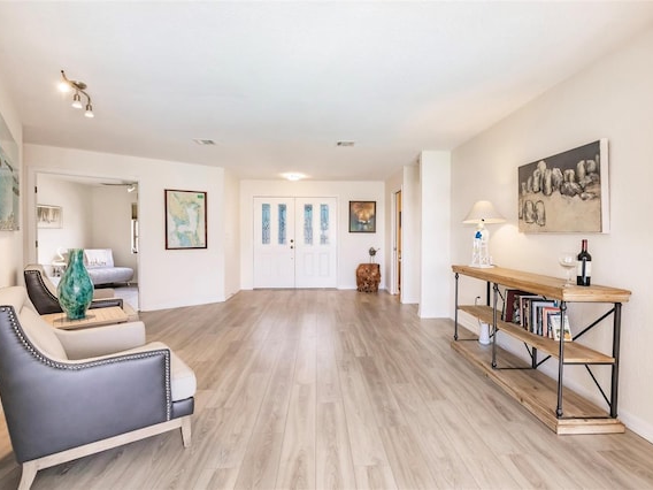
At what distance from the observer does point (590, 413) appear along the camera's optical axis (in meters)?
2.11

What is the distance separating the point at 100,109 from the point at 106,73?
2.84 ft

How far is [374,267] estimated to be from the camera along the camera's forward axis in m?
7.03

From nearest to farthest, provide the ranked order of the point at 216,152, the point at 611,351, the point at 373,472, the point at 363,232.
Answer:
1. the point at 373,472
2. the point at 611,351
3. the point at 216,152
4. the point at 363,232

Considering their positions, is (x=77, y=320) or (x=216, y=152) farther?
(x=216, y=152)

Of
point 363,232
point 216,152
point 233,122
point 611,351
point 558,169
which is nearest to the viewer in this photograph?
point 611,351

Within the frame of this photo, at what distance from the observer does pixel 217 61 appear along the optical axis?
7.54ft

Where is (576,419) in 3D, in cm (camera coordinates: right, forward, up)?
(149, 202, -104)

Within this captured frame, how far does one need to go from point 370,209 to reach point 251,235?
8.55 feet

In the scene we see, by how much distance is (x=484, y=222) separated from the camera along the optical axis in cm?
341

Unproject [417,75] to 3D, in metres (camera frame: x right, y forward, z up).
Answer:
(0.65, 2.44, 1.20)

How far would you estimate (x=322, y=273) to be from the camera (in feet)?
24.5

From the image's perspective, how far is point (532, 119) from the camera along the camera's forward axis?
2916 millimetres

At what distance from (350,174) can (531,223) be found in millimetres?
3991

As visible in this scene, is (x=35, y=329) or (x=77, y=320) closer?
(x=35, y=329)

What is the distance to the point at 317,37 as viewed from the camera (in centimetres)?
200

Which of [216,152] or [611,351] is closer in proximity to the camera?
[611,351]

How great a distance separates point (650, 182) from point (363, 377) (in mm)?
2275

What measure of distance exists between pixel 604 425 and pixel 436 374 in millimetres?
1122

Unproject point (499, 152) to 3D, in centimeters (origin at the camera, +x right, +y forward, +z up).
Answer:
(175, 345, 94)

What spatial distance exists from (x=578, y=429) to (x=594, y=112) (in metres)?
2.03

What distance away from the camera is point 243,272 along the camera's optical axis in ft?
24.1

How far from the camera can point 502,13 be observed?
69.2 inches
